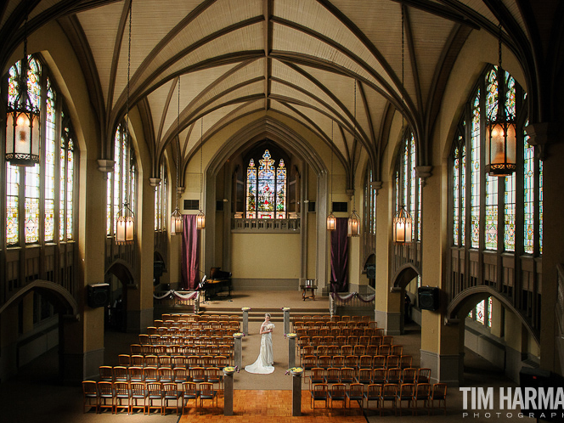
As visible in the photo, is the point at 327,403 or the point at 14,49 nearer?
the point at 14,49

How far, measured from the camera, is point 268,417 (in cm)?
1063

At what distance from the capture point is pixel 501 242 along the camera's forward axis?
1056cm

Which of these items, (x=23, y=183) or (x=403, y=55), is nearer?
(x=23, y=183)

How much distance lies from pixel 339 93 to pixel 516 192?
32.2ft

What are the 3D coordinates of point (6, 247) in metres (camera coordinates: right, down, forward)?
(-5.90, 0.77, 9.44)

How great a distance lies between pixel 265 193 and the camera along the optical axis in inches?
1164

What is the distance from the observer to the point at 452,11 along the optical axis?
9883 millimetres

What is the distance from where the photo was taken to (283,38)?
14.8 m

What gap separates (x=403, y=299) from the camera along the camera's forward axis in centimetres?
1870

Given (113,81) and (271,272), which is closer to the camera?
(113,81)

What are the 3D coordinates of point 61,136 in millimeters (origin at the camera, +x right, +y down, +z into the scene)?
(-5969, -2035, 11985)

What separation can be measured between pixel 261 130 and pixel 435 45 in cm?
1473

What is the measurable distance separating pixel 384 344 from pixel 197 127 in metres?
14.7

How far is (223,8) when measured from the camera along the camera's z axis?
40.3ft

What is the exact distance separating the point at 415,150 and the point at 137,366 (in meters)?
10.3

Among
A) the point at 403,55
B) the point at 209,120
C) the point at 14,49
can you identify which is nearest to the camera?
the point at 14,49

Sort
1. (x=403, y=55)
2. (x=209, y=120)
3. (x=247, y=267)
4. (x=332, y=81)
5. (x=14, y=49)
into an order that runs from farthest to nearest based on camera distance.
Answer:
(x=247, y=267)
(x=209, y=120)
(x=332, y=81)
(x=403, y=55)
(x=14, y=49)

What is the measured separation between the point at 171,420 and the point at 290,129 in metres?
18.1

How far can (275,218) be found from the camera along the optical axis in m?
29.1

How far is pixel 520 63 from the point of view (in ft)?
27.5

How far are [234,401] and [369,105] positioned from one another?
38.6 ft

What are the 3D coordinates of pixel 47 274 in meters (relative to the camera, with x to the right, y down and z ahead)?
(-5.99, 1.62, 11.32)
